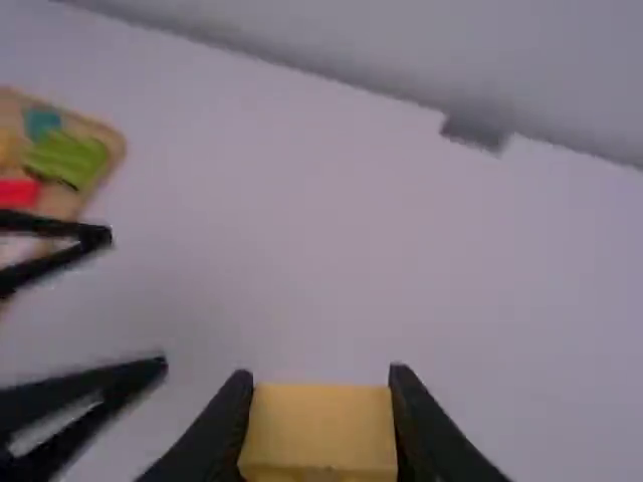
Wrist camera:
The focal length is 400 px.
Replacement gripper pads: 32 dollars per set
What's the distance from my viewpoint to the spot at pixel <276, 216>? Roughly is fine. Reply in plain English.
Close to 16 inches.
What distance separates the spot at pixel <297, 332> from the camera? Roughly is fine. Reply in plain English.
About 13 inches.
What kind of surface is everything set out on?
A plain, pale surface, like a tabletop
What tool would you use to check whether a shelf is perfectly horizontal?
A spirit level
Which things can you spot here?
I can see a pale yellow block, black gripper fingers, a tan tray or board with colourful pieces, and a small grey object.
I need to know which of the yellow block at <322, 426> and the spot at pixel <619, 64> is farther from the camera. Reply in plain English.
The spot at pixel <619, 64> sits farther back.
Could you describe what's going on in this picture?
A pale yellow block is at the bottom of the view, between the black fingers of a gripper, above a plain pale surface. More black, pointed parts reach in from the left, near a tan tray or board holding colourful pieces. The background is blurry, with a small grey object near the far edge of the surface.
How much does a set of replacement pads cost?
32 dollars
